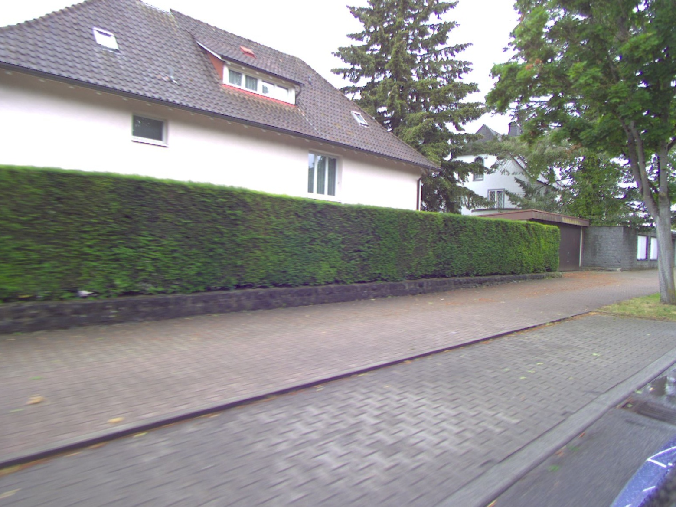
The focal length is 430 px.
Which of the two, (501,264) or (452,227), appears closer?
(452,227)

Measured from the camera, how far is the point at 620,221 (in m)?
28.9

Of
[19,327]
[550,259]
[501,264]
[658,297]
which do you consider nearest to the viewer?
[19,327]

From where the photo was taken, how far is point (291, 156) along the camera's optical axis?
1545cm

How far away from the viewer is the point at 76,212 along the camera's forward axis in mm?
5927

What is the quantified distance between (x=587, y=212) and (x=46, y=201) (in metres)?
27.0

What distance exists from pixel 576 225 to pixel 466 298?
1629 centimetres

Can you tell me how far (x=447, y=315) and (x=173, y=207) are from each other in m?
5.19

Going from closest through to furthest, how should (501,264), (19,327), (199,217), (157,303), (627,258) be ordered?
(19,327) < (157,303) < (199,217) < (501,264) < (627,258)

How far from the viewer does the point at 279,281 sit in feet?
27.7

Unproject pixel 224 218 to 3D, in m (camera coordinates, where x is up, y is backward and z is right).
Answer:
(0.59, -7.50, -2.01)

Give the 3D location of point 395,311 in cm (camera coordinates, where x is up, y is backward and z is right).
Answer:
(-107, -840, 110)

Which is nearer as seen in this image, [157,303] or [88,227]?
[88,227]

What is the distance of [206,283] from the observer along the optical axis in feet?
24.0

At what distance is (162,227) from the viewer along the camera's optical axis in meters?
6.78

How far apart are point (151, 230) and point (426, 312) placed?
5118 millimetres

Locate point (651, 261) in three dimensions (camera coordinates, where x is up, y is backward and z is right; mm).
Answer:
(-476, -27562, 19237)

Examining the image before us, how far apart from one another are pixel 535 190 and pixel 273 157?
1898cm

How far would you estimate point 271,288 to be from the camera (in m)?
8.19

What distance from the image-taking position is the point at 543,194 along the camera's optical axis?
85.3 feet

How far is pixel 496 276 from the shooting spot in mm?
14056

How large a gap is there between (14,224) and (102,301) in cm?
148

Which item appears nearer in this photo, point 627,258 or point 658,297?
point 658,297
